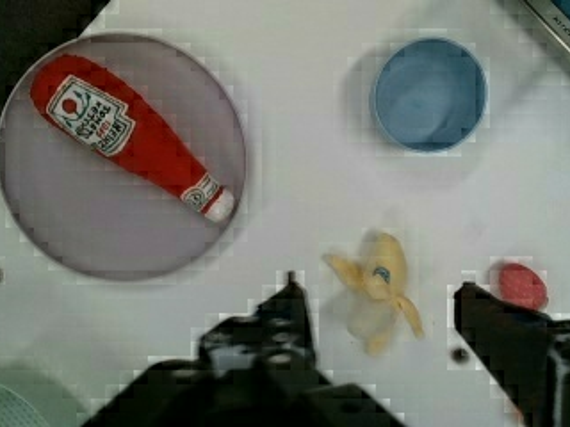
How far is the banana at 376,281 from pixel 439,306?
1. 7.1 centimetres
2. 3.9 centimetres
1.
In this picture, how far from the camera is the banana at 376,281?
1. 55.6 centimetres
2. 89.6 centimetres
1.
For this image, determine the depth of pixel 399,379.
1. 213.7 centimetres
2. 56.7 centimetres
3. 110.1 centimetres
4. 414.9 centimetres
2.
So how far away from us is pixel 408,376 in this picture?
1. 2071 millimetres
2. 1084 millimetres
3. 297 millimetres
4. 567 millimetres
4.
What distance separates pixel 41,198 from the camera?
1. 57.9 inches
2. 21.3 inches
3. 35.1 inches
2.
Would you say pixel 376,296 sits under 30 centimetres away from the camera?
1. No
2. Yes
1.
